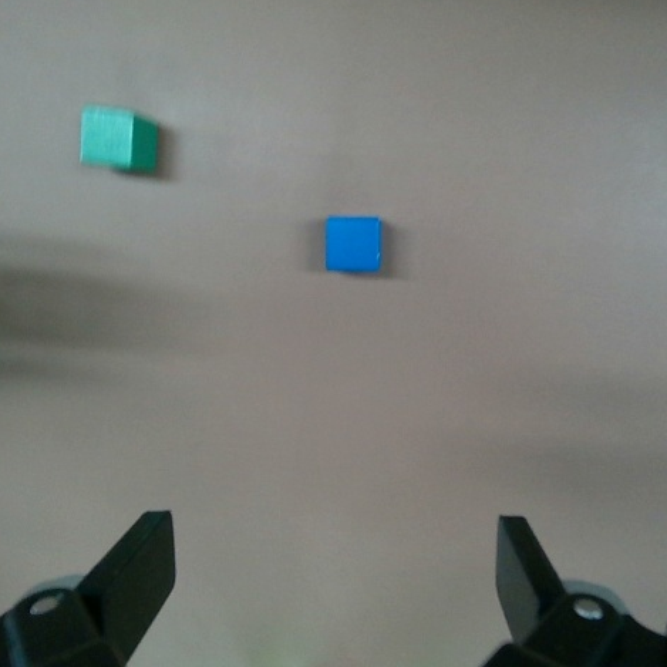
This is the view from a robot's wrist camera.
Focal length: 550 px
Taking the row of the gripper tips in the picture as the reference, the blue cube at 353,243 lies above it.
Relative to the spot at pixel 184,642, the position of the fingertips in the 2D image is higher.
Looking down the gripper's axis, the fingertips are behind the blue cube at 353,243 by 36 cm.
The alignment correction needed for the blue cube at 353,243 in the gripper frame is 1 cm left and 10 cm up.
